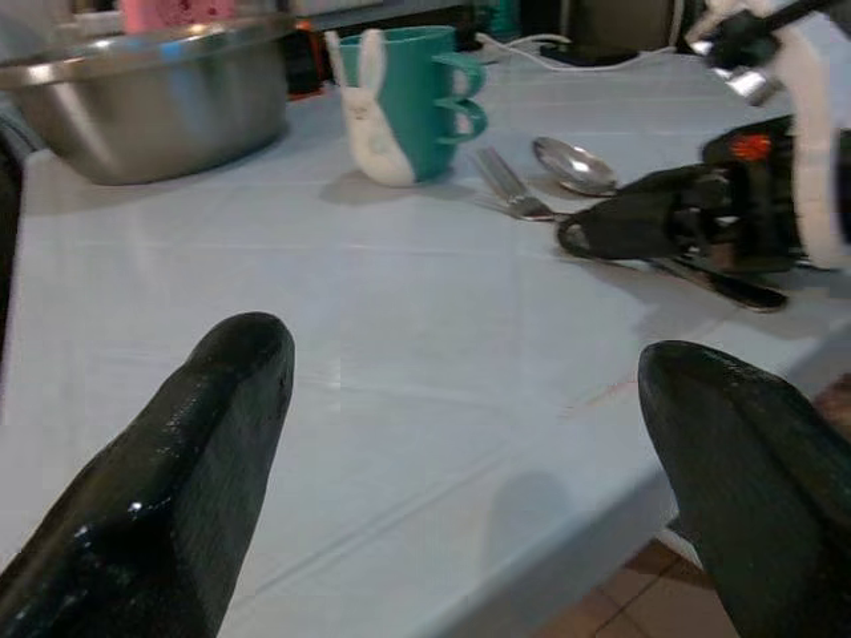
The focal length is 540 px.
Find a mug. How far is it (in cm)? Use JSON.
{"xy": [403, 106], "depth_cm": 33.7}
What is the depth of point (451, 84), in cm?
33.6
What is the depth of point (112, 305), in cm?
29.0
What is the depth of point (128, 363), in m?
0.241
